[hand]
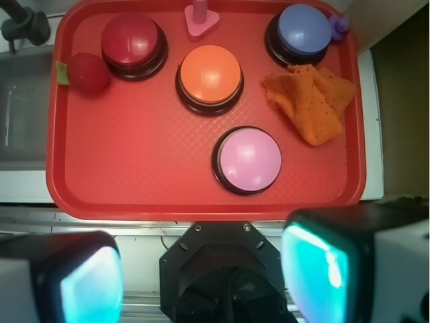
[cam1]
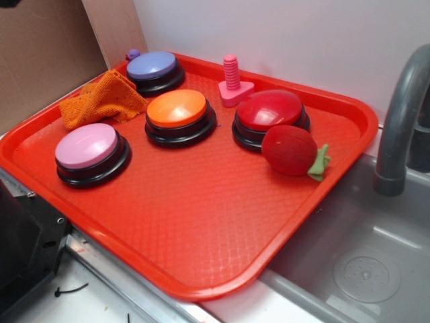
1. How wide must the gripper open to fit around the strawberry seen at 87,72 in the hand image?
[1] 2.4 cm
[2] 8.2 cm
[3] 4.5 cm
[3] 4.5 cm
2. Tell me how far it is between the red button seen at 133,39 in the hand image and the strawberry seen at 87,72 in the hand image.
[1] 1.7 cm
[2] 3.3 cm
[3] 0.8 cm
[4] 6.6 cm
[4] 6.6 cm
